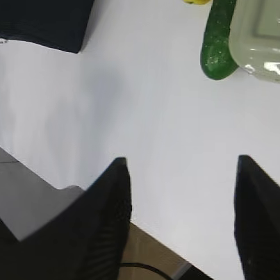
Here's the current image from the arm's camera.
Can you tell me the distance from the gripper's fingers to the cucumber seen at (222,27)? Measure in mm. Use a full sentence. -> The straight-line distance between the gripper tips and the cucumber seen at (222,27) is 196 mm.
